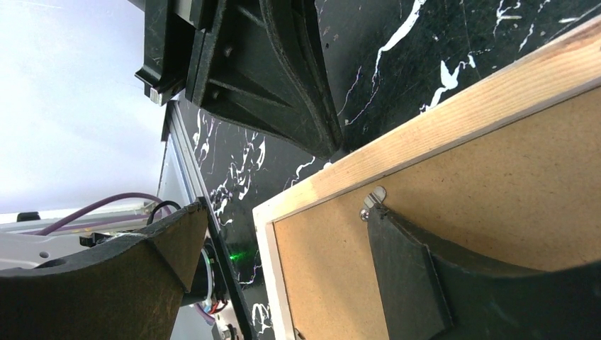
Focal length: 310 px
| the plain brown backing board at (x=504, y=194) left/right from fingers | right 0.078 m |
